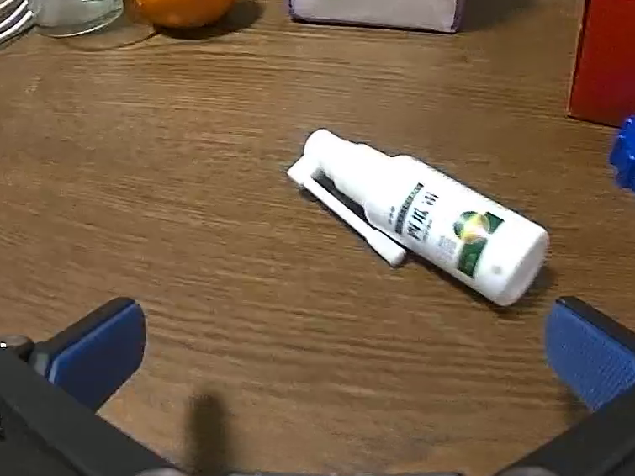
**Should a planner that only sees the left half of the picture be able to grasp the spray bottle at (x=425, y=214)?**
no

**If the spray bottle at (x=425, y=214) were pushed to the right in the image, would it end up nearer the photo's centre?**
no

